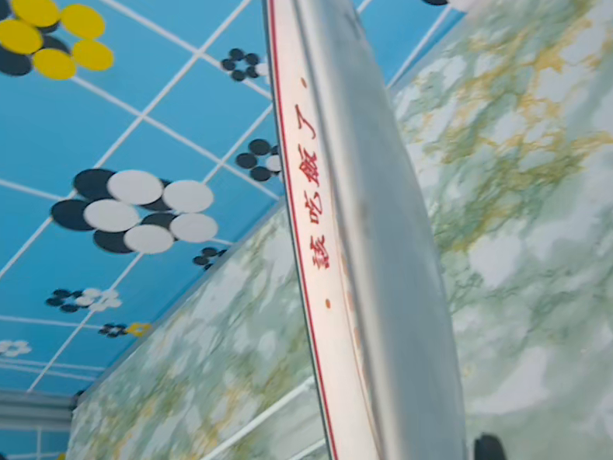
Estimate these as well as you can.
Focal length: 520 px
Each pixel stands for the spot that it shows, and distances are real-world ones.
**Tell me how far it is between the spot at column 522, row 170 and the spot at column 60, row 186. Tell me briefly.**
52.3 cm

**What's the distance from my viewpoint to the spot at column 60, row 186? Tell me briefly.**
About 67.3 cm from the camera.

**What's the range from the camera to the spot at column 218, row 304? Tell me briefly.**
That's 69.9 cm.

**Figure out the depth difference between the spot at column 522, row 170 and the closer spot at column 397, row 336
Tell me briefly.**
The spot at column 522, row 170 is 29.5 cm farther back.

**Tell me if the spot at column 601, row 297 is beyond 40 cm from the camera. Yes or no?**
No

**From where this photo was taken, how far away is the spot at column 477, row 43? Tell me briefly.**
It's 44.6 cm away.

**Check whether the distance from the camera to the spot at column 469, row 106 is below 80 cm. Yes or no?**
Yes

